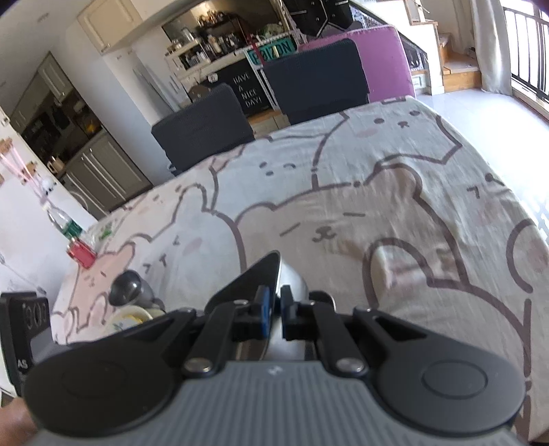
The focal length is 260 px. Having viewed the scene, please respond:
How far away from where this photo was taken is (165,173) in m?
2.40

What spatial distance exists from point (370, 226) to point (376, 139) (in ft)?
0.71

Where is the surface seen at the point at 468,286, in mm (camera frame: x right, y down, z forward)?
(228, 64, 232)

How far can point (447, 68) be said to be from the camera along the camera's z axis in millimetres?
1553

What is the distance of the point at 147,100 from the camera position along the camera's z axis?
1.97 meters

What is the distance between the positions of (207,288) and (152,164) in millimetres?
2351

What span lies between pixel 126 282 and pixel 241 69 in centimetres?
191.5

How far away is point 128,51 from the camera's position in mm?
1692

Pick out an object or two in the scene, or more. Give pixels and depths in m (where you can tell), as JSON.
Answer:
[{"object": "plastic bottle", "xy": [63, 221], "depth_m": 0.610}, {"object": "red box", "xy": [82, 254], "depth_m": 0.602}, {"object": "tray", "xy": [254, 278]}]

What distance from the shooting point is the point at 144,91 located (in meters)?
1.94

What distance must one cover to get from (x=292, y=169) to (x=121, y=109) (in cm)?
217.0

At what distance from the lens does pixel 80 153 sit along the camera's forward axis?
2.09 meters

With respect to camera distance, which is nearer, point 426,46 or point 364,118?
point 364,118

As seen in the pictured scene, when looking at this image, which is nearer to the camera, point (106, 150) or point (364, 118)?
point (364, 118)

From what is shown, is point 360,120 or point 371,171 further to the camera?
point 360,120

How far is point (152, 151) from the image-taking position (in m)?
2.19

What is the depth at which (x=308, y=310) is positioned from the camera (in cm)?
9.5

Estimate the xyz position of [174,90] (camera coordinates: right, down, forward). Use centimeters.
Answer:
(-104.5, -147.8, 221.2)
